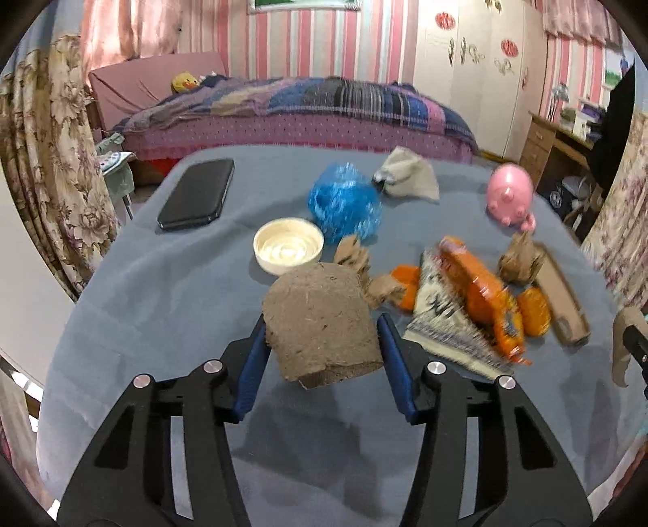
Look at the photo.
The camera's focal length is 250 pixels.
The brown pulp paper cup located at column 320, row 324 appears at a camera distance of 10.3 cm.
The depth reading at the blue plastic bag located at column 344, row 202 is 22.4 cm.
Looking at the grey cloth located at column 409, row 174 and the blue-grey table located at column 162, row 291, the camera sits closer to the blue-grey table.
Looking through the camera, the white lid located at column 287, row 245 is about 22.5 cm away.
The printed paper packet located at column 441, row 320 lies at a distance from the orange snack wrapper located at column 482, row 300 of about 3.8 cm.
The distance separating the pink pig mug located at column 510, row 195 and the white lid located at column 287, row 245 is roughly 29.1 cm.
